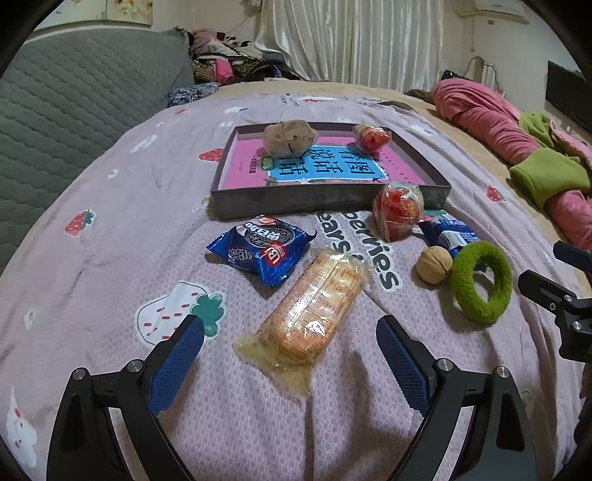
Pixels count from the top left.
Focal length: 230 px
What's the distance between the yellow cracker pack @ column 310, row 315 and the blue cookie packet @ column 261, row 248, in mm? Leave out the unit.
71
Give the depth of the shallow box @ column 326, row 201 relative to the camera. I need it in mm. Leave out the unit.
246
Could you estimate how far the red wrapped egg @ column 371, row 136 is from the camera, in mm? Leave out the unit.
318
